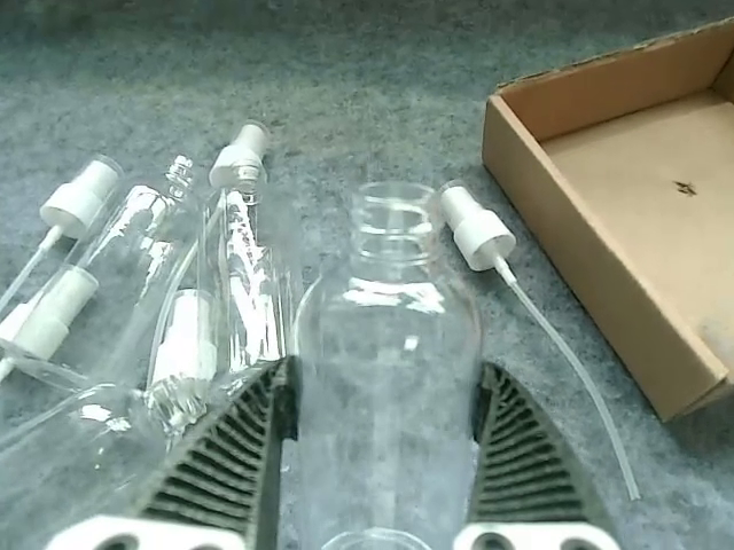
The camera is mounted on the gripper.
Q1. Out of point x=139, y=88 and point x=629, y=151, which one is the farther away?
A1. point x=139, y=88

Q2. What is the direct line distance between point x=164, y=370 and point x=286, y=533? Report lengths in centimeters.
A2. about 7 cm

Q3. How much distance separates the camera from point x=164, y=370? Report lengths in centimeters.
A3. about 20 cm

Q4. Depth reading at point x=544, y=327? Report lengths in centimeters.
A4. about 22 cm

Q5. Looking at this photo, what's the depth of point x=286, y=533? Report lengths in centimeters.
A5. about 18 cm

Q6. Point x=87, y=474 is less than 40 cm from camera, true? (Y/N)
A6. Y

Q7. Distance of point x=109, y=356 from the lens? Report lengths in centimeters.
A7. about 22 cm

